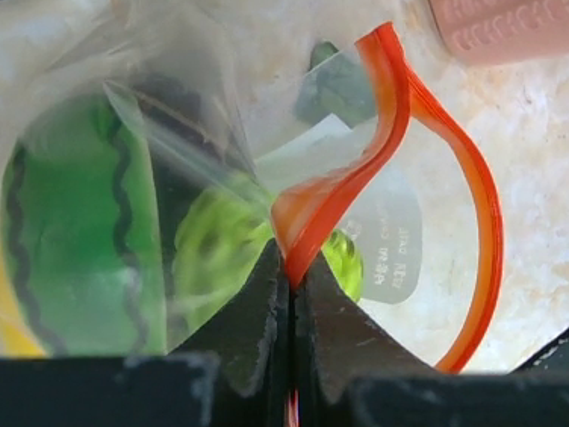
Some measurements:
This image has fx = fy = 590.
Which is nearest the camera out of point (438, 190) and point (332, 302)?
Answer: point (332, 302)
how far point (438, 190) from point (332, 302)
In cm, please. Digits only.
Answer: 33.9
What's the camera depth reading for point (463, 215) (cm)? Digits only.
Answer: 43.5
